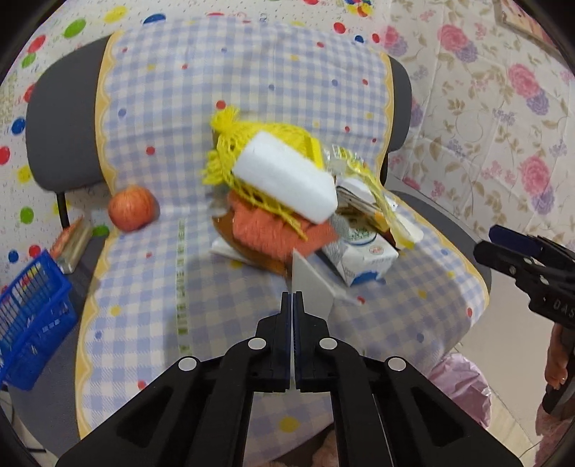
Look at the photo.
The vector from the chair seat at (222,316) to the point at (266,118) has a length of 30 cm.
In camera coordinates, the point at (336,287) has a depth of 23 cm.
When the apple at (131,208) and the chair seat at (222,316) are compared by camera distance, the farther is the apple.
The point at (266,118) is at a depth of 32 cm.
